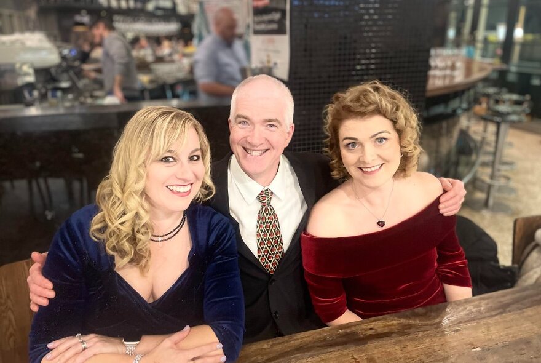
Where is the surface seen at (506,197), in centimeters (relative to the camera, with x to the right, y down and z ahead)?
(277, 19, 479)

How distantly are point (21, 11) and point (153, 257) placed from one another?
5.99 metres

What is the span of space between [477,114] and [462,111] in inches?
144

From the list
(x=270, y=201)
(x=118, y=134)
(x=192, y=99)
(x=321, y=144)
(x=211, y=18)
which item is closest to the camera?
(x=270, y=201)

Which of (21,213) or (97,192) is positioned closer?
(97,192)

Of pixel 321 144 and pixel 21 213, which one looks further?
pixel 21 213

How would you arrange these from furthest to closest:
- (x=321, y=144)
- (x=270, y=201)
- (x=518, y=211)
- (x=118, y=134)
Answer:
1. (x=518, y=211)
2. (x=118, y=134)
3. (x=321, y=144)
4. (x=270, y=201)

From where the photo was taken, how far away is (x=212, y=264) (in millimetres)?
1213

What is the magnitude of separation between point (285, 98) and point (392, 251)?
66 centimetres

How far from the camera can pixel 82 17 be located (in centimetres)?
774

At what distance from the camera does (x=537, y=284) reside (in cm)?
157

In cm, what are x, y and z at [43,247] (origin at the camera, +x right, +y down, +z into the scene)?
(-126, 36, 226)

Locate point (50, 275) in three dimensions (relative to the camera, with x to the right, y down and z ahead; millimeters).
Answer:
(-581, 248, 1078)

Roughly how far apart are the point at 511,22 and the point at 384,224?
30.0ft

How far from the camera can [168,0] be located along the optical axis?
9.17 meters

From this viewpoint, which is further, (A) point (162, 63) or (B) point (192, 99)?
(A) point (162, 63)

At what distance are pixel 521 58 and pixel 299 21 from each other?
331 inches

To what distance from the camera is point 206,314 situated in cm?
118

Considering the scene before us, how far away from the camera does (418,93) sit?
256cm

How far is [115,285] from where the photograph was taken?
112cm

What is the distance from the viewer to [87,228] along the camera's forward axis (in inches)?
43.2

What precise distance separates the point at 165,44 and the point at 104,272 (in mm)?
8530

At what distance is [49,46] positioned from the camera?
4.53m
